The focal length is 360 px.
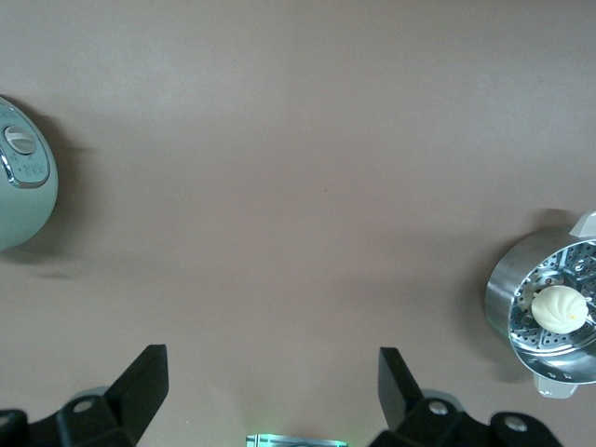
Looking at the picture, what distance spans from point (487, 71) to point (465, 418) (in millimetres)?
557

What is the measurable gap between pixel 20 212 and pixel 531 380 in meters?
0.869

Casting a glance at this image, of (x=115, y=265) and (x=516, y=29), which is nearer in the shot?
(x=516, y=29)

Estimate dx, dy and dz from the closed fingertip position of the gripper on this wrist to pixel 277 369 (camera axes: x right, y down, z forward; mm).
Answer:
(-30, 201, 485)

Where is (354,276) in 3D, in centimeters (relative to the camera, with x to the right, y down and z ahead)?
(9.0, 8.6, 60.5)

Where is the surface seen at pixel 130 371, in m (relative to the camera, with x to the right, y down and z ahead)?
(-0.060, 0.052, 0.126)

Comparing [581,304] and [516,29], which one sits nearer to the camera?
[516,29]

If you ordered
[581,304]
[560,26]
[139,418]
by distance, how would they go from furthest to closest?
[581,304]
[560,26]
[139,418]

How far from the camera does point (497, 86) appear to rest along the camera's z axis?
1.742ft

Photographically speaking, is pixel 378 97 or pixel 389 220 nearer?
pixel 378 97

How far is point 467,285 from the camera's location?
1.987 ft

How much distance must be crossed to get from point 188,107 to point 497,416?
0.550m

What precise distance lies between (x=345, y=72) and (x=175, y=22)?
257 millimetres

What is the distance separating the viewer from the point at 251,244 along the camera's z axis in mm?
593

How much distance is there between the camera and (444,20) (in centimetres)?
51.1

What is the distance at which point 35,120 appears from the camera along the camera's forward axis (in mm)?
552

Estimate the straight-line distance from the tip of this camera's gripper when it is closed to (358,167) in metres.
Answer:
0.437

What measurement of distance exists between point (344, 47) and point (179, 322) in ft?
1.711

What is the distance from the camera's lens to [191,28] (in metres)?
0.518

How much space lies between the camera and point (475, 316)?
618 millimetres

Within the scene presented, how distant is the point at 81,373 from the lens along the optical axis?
25.90 inches

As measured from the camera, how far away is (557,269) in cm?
59.4

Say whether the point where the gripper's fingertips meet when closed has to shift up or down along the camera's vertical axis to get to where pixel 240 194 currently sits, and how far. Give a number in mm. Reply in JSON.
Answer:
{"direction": "up", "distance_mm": 109}

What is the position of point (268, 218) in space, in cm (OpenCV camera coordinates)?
(-5.1, -1.1, 58.2)

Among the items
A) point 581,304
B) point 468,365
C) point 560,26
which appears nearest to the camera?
point 560,26

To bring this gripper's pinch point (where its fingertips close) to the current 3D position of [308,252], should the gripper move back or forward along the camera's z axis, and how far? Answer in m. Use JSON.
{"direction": "forward", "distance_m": 0.432}

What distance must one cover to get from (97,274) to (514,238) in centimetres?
70.0
